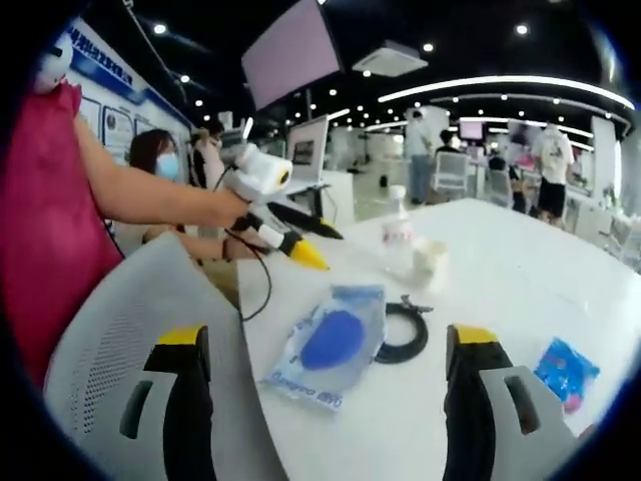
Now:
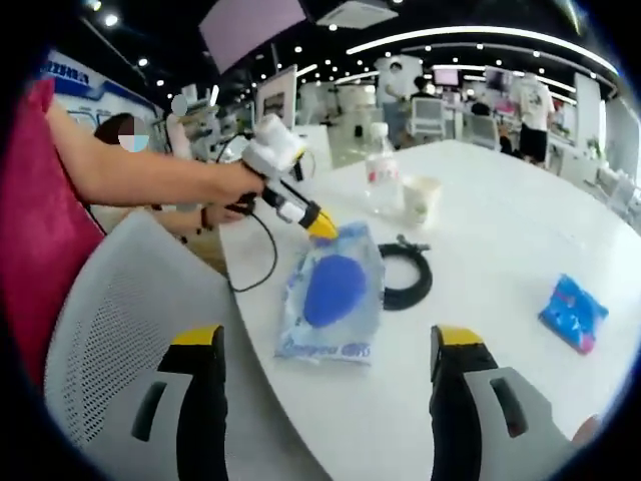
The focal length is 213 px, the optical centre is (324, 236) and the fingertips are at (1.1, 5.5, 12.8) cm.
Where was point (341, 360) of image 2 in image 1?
[315, 403]
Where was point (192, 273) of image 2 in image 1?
[205, 296]
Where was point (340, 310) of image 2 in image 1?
[334, 359]
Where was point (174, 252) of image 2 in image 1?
[191, 273]
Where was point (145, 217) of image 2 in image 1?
[171, 238]
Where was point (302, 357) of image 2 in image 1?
[283, 389]
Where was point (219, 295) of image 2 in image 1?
[230, 324]
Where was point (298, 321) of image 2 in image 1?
[294, 359]
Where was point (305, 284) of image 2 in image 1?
[312, 329]
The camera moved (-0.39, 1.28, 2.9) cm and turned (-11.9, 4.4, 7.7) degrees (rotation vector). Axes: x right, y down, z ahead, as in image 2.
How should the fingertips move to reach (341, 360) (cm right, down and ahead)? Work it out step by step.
In image 1: (315, 403)
Lens distortion: too large to triangulate
Depth ≈ 18.0 cm
Right of the camera ≈ 1.6 cm
Down from the camera ≈ 12.0 cm
From the fingertips = (right, down, depth) − fingertips = (1.6, 12.0, 18.0) − (1.1, 5.5, 12.8) = (0.5, 6.5, 5.2) cm
Would the fingertips close on that exact spot? no
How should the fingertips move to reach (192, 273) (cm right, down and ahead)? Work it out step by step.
In image 1: (205, 296)
Lens distortion: too large to triangulate
Depth ≈ 25.1 cm
Right of the camera ≈ -18.3 cm
Down from the camera ≈ 5.1 cm
From the fingertips = (right, down, depth) − fingertips = (-18.3, 5.1, 25.1) − (1.1, 5.5, 12.8) = (-19.4, -0.4, 12.3) cm
Would the fingertips close on that exact spot? no
